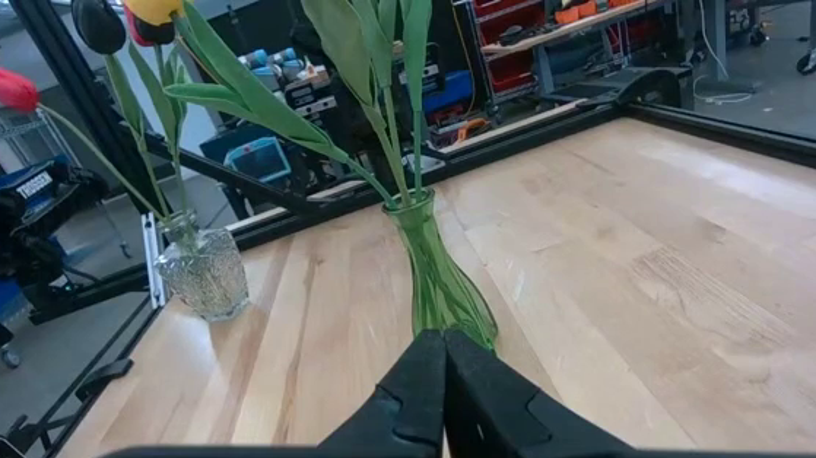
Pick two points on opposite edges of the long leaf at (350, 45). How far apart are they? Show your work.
Physical size: about 2.1 cm
Edge pixels: (329, 56), (364, 38)
Apparent size = sqrt((364 - 329)^2 + (56 - 38)^2) = 39 px
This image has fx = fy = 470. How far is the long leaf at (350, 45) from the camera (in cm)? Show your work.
Distance from the camera = focal length * physical size / apparent size = 470 * 2.1 / 39 = 25.3 cm
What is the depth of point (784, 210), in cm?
37.2
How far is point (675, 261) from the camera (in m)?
0.363
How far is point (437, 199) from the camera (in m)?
0.666
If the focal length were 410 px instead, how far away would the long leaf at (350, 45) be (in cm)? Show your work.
Distance from the camera = focal length * physical size / apparent size = 410 * 2.1 / 39 = 22.1 cm
